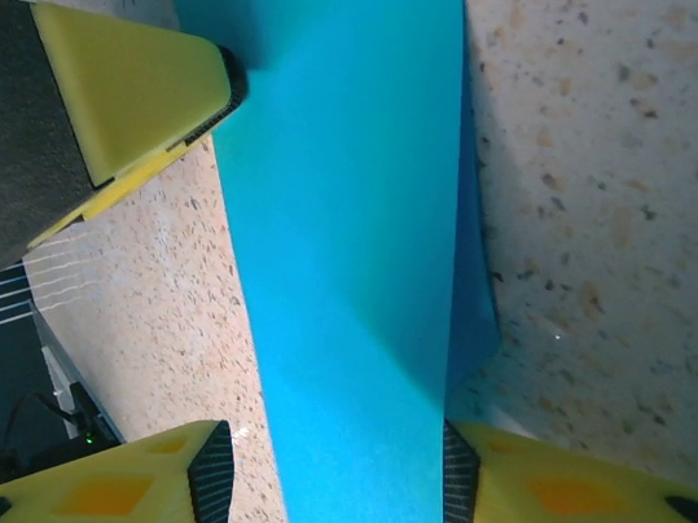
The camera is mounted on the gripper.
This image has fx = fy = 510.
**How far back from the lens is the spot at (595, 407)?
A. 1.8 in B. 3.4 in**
B

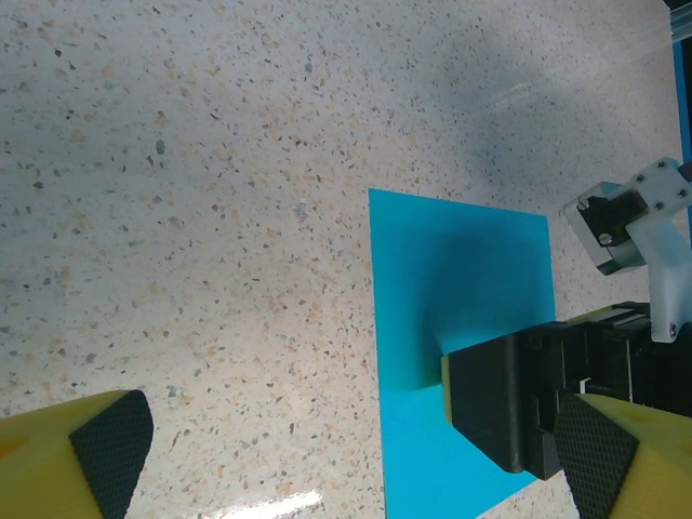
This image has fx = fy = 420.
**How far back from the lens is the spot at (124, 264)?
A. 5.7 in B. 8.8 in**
A

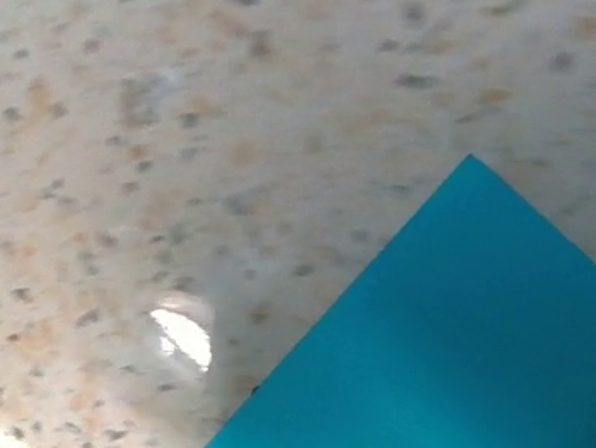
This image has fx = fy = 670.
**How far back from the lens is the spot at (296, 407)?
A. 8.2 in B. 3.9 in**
B

